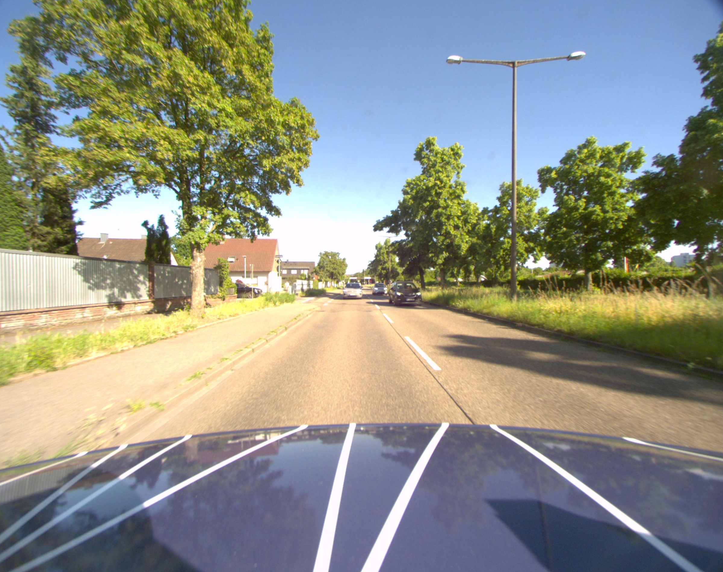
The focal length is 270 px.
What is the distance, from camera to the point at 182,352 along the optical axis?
20.0 ft

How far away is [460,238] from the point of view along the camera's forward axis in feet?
69.3

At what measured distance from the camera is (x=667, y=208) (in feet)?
52.5

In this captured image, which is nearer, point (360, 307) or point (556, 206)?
point (360, 307)

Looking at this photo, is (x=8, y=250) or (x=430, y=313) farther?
(x=430, y=313)

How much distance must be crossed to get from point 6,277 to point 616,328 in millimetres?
15350

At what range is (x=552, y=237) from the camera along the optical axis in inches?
1003

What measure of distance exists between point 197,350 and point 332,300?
20095mm

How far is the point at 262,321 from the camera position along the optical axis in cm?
1114

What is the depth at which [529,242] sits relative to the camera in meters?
39.1

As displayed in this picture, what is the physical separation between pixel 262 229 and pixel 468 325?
885 centimetres

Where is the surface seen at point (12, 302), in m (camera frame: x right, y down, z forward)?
(-9.09, 0.44, 6.84)

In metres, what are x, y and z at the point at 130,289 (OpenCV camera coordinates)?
(-9.17, 0.13, 10.56)

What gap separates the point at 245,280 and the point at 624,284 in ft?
135

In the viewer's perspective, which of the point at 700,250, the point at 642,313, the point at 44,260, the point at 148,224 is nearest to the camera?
the point at 642,313

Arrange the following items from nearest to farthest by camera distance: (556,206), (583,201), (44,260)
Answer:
(44,260)
(583,201)
(556,206)

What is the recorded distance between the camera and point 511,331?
9.10 m

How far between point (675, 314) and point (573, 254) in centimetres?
2137

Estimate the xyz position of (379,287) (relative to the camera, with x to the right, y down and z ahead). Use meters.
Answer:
(2.38, 0.15, 37.44)

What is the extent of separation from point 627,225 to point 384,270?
42.9 metres

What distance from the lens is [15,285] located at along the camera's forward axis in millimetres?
6915

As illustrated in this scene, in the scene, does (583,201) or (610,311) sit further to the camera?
(583,201)

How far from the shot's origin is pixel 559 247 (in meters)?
25.7
